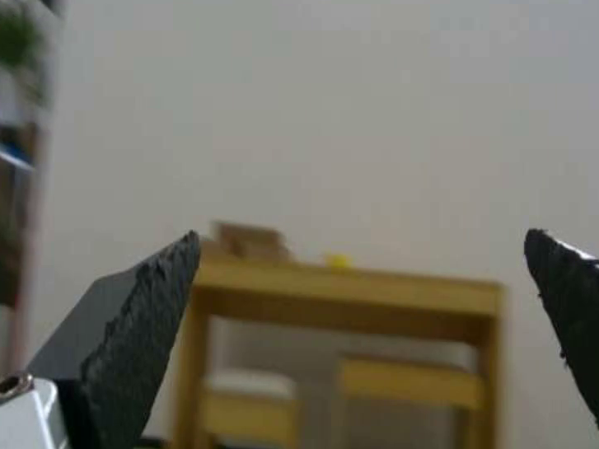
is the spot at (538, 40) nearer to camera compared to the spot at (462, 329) no
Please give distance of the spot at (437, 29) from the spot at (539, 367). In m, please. 1.43 m
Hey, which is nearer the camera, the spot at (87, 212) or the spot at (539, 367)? the spot at (539, 367)
